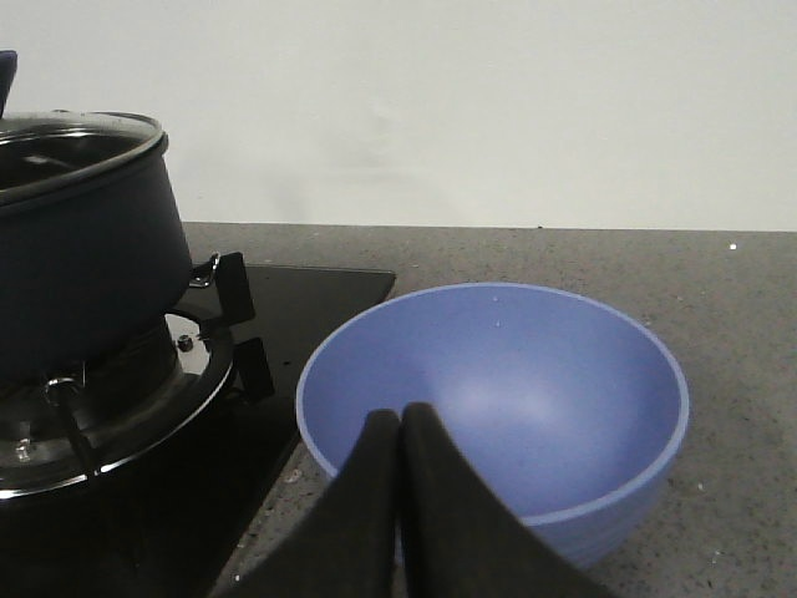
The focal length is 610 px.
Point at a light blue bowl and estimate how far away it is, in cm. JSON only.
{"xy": [561, 398], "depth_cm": 30.1}
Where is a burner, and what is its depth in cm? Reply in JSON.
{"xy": [133, 398], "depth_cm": 33.9}
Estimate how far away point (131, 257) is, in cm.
29.5
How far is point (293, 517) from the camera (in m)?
0.281
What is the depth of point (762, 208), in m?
0.480
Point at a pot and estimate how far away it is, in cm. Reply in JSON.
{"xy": [95, 258], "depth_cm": 27.8}
